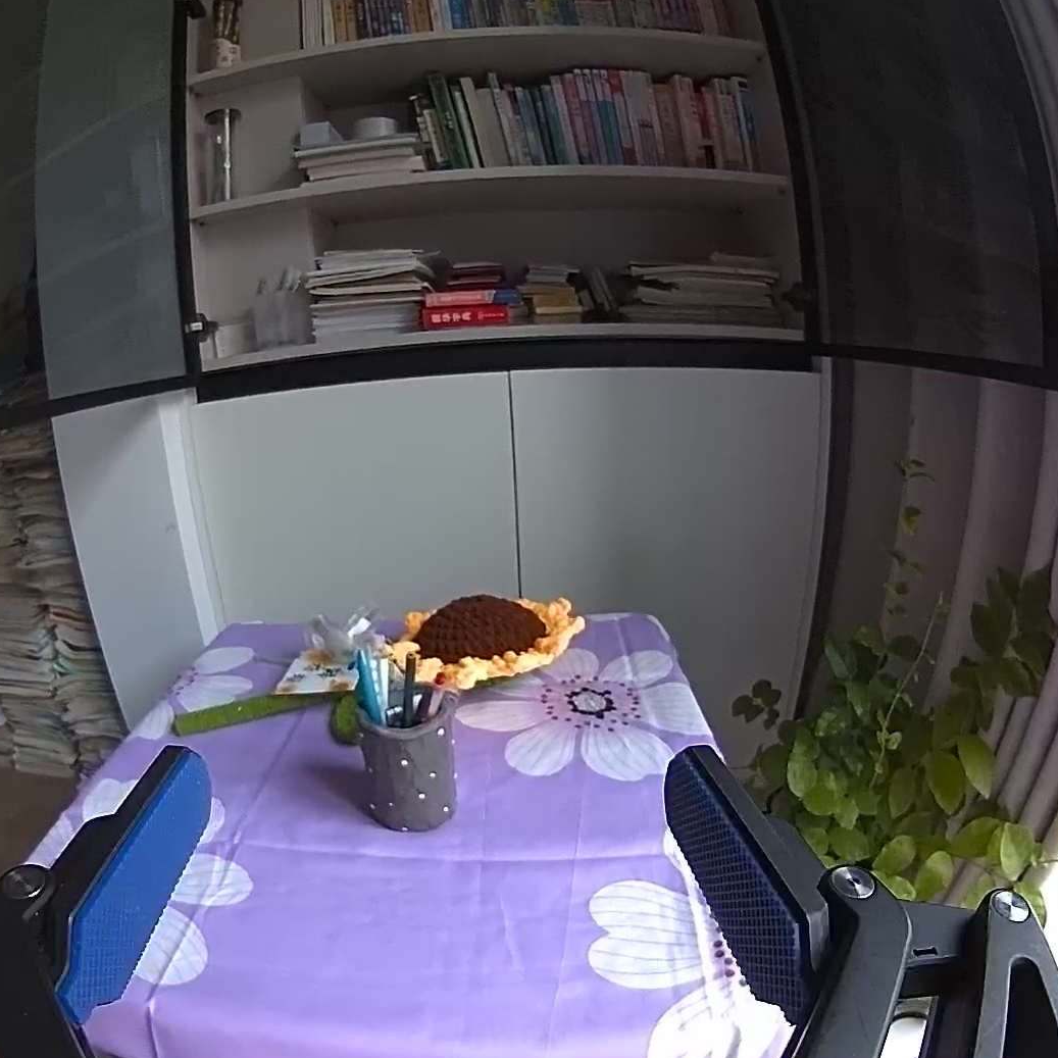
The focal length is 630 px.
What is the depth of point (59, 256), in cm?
61.4
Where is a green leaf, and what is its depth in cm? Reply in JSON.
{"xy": [895, 854], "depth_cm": 54.0}
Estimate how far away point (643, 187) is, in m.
0.883
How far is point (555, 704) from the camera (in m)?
0.622
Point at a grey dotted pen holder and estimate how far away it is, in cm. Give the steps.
Position in the image: (407, 766)
Endpoints: (364, 760), (453, 760)
Span in the image = 453 - 364 = 89 px
True span: about 6.6 cm
Distance from the camera = focal length * true span / span in the image = 630 * 6.6 / 89 = 46.7 cm
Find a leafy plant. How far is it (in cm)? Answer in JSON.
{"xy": [884, 781], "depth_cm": 58.9}
